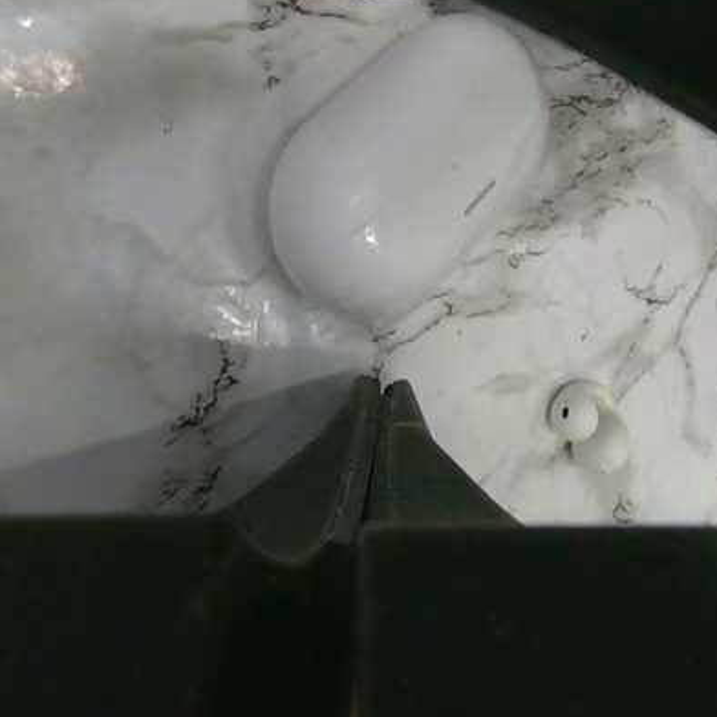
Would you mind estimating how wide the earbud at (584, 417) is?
Roughly 2.7 centimeters.
